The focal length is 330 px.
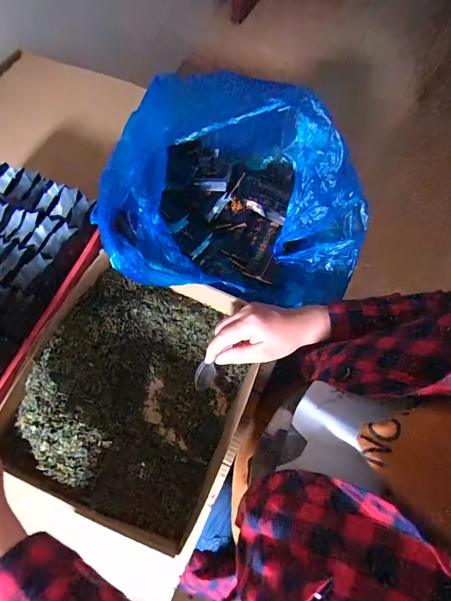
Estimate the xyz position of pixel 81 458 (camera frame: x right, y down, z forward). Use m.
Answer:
(-0.177, 0.195, 0.377)

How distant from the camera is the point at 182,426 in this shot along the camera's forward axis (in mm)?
468

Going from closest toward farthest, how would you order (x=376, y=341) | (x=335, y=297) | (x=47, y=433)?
(x=376, y=341)
(x=47, y=433)
(x=335, y=297)

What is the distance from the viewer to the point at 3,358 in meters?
0.389

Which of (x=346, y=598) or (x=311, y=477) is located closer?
(x=346, y=598)

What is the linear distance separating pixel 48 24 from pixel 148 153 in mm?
495

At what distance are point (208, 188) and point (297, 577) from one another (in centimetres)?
53.7

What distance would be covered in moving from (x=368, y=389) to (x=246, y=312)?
0.559ft

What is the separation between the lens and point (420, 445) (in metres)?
0.208

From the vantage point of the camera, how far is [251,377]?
0.466 metres

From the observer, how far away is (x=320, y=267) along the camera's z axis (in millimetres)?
529

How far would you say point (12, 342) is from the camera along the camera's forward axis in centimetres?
39.9

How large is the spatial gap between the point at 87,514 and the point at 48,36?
924mm

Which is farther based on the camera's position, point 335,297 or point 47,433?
point 335,297

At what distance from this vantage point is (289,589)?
19.8 cm

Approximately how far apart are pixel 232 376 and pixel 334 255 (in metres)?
0.236

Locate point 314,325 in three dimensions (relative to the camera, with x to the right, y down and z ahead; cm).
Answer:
(10.9, 3.4, 41.7)

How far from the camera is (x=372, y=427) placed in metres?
0.233

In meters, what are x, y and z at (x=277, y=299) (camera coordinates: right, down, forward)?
(0.088, 0.001, 0.575)

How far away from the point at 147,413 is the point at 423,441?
0.361 metres

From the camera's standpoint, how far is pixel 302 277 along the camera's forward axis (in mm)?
545

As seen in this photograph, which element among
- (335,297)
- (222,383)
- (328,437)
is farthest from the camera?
(335,297)

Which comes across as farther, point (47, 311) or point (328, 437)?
point (47, 311)
